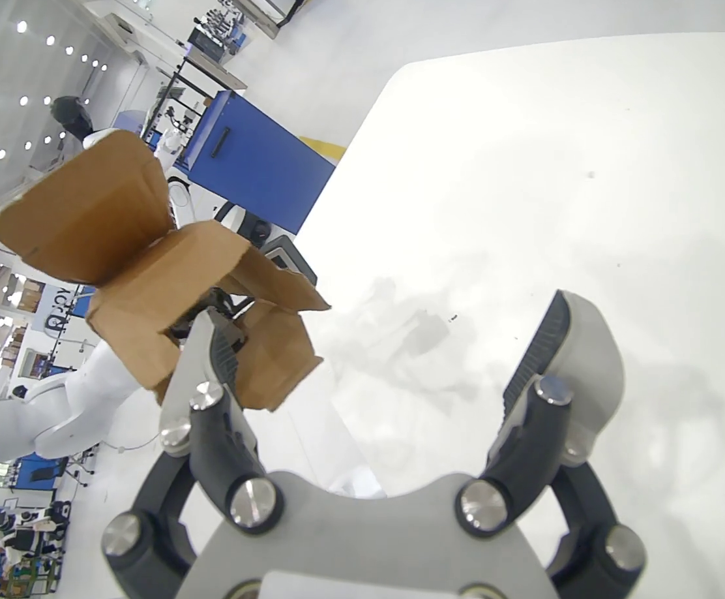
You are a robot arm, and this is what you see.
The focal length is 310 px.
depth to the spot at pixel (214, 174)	136 cm
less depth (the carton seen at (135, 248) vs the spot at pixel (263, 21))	The carton seen at (135, 248)
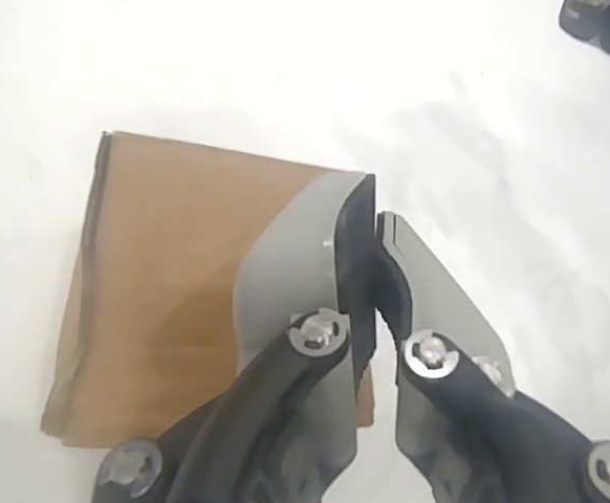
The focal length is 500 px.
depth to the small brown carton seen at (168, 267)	17 cm
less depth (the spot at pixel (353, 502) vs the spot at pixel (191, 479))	The spot at pixel (191, 479)
